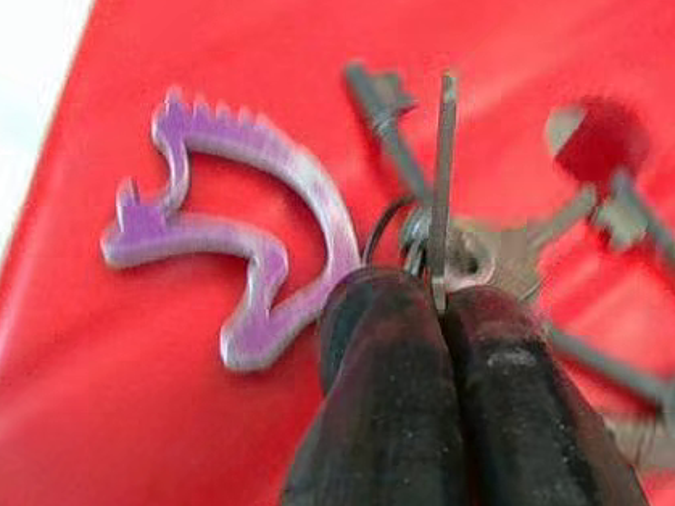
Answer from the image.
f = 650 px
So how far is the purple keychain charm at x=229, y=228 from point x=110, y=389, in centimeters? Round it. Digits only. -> 4
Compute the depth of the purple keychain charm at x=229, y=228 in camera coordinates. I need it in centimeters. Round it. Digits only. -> 13
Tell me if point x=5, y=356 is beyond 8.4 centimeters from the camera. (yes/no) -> yes
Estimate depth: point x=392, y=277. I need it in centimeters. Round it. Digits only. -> 9
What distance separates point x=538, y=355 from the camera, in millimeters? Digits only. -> 68
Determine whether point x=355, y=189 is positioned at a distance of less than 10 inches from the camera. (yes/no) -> yes
